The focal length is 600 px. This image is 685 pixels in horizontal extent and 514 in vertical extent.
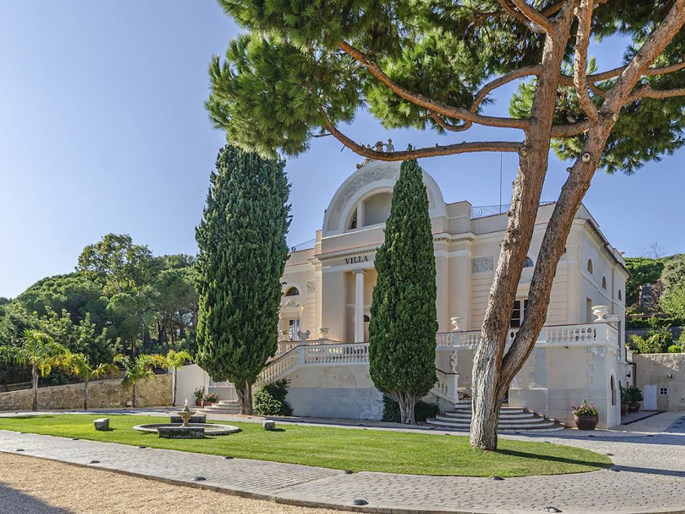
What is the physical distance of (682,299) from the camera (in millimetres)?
42756

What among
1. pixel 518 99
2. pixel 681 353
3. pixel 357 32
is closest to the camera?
pixel 357 32

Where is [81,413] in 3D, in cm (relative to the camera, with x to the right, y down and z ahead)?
(-910, 547, 2100)

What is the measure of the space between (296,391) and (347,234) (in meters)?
7.71

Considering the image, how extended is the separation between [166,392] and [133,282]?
783 inches

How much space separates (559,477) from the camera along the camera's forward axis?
27.2 feet

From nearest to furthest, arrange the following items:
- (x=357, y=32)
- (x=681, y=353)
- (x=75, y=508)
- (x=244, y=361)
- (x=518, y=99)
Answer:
(x=75, y=508) < (x=357, y=32) < (x=518, y=99) < (x=244, y=361) < (x=681, y=353)

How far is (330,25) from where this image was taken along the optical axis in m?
9.39

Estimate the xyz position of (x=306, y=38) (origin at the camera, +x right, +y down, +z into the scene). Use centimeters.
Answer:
(-57, -343, 935)

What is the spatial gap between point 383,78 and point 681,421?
16.9 metres

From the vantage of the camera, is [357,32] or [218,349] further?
[218,349]

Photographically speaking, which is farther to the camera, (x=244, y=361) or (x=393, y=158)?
(x=244, y=361)

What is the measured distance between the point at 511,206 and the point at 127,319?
32.3m

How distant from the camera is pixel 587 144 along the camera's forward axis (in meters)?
9.97

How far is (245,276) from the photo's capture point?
21467mm

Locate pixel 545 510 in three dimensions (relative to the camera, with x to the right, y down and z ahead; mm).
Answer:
(2138, 2659, 6235)

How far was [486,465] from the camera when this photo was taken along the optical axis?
8856 mm

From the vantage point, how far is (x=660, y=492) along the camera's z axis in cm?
725

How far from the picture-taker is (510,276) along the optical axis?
10.1m

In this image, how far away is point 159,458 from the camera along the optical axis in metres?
9.71

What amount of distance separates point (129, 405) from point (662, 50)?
24.4 meters

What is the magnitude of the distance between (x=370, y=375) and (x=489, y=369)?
9.61 m

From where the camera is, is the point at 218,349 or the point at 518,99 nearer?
the point at 518,99
